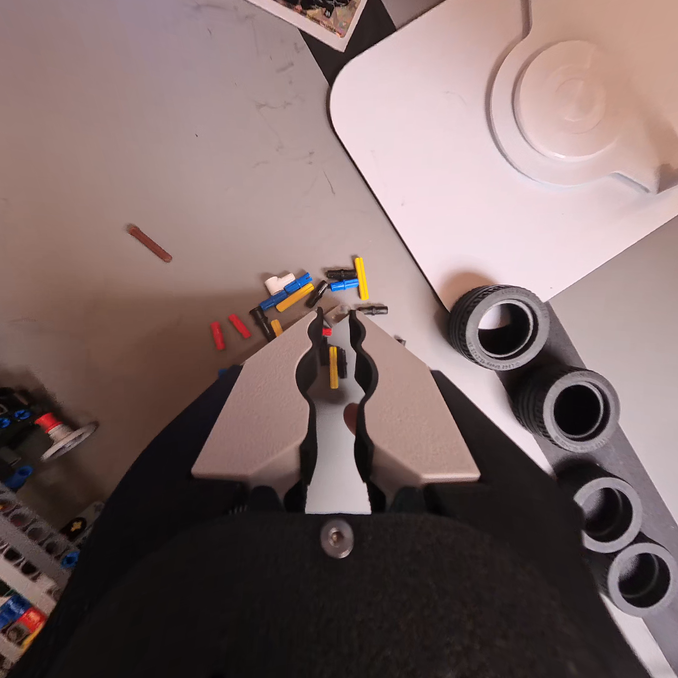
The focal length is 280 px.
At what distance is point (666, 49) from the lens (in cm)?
15.7

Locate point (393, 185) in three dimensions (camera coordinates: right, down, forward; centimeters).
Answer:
(3.0, -8.4, 15.7)

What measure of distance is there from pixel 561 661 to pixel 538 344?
0.427ft

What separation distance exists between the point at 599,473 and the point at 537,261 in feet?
0.402

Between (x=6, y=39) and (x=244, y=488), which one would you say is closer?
(x=244, y=488)

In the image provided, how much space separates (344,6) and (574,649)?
25.4 centimetres

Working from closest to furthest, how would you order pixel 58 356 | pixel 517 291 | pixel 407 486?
pixel 407 486
pixel 517 291
pixel 58 356

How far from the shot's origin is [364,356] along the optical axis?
0.101 meters

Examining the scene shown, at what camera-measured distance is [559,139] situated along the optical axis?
0.497 ft

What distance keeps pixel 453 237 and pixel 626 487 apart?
0.166 metres

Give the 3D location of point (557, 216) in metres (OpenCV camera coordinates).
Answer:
(0.123, -0.069, 0.161)

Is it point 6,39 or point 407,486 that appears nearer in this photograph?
point 407,486

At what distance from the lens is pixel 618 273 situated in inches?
6.57

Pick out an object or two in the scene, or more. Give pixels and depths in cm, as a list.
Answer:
- brown axle (149, 244): 15.2 cm
- yellow axle (333, 367): 15.7 cm

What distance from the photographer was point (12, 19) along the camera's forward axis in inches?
5.91

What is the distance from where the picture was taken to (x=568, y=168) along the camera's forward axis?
0.156 metres

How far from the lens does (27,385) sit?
155 mm

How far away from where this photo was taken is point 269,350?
103 millimetres
